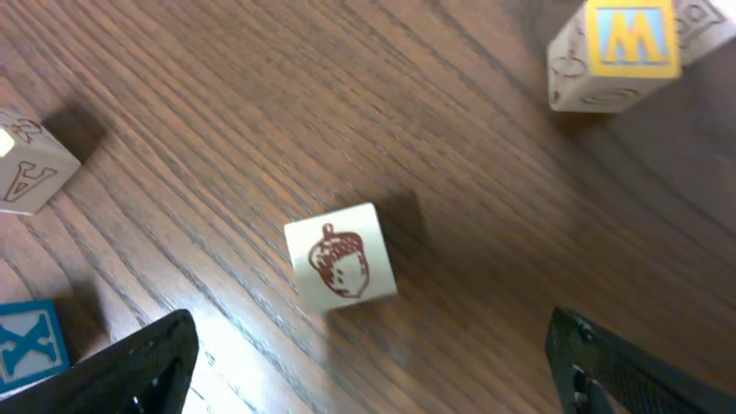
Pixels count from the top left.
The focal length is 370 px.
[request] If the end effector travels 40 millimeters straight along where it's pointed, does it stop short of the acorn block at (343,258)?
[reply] No.
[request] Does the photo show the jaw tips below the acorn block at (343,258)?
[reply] Yes.
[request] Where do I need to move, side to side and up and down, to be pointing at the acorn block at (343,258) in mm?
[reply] left by 7 and up by 7
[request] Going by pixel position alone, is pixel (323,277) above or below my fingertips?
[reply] Above.
